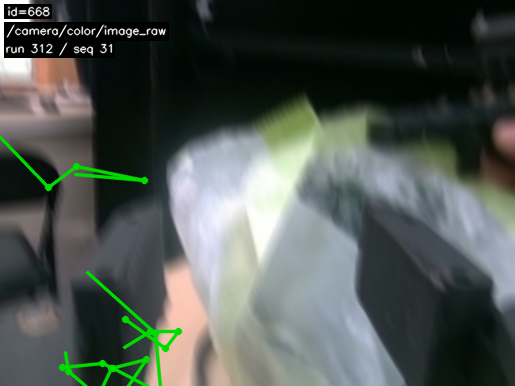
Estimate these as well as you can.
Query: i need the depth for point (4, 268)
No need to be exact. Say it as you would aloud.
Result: One hundred eleven centimetres.
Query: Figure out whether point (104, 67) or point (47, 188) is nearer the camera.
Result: Point (47, 188).
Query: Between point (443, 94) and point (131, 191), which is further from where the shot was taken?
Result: Point (131, 191).
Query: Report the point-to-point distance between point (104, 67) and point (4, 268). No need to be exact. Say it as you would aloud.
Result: Seventy-three centimetres.
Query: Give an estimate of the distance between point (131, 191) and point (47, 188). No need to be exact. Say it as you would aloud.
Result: Sixty-five centimetres.
